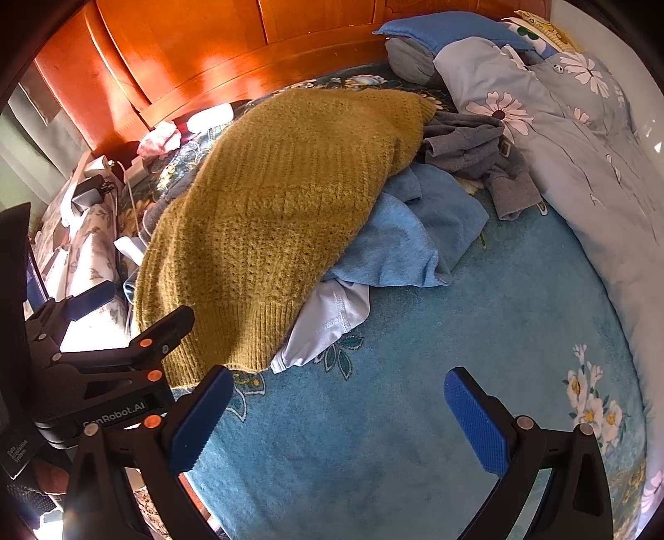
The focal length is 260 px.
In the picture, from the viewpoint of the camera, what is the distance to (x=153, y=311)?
202 millimetres

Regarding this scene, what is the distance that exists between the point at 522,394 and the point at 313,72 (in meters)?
0.721

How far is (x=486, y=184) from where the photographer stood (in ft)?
0.993

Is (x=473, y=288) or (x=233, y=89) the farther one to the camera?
(x=233, y=89)

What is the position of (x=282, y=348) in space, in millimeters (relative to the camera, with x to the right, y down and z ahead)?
(-50, 56, 236)

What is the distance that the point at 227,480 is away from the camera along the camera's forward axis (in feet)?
0.684

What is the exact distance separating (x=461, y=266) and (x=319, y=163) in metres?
0.199

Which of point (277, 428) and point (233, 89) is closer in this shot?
point (277, 428)

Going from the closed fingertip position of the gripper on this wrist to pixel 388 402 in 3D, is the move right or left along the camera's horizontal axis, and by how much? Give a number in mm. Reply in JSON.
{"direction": "right", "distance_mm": 52}

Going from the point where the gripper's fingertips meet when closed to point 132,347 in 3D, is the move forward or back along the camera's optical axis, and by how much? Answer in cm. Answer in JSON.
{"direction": "back", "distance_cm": 3.2}

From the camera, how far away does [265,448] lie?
0.222 m

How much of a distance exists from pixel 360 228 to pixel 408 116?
0.657 feet

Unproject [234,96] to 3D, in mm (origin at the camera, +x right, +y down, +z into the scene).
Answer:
(-221, -419, 403)

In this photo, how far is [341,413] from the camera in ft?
0.758

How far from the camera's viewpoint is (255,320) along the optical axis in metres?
0.227

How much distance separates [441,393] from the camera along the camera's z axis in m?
0.229

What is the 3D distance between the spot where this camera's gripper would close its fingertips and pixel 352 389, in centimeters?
12.7

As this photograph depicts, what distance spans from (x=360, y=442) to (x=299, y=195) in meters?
0.250

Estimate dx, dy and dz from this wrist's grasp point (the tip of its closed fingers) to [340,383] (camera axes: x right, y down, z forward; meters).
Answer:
(0.004, 0.057, 0.112)

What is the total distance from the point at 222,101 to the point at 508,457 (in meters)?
0.648

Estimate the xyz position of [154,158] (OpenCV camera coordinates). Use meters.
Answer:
(-0.368, -0.267, 0.368)

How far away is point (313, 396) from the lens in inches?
9.39

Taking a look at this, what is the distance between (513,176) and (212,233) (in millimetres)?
399

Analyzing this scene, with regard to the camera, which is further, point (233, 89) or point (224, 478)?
point (233, 89)

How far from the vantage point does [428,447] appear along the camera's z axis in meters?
0.211
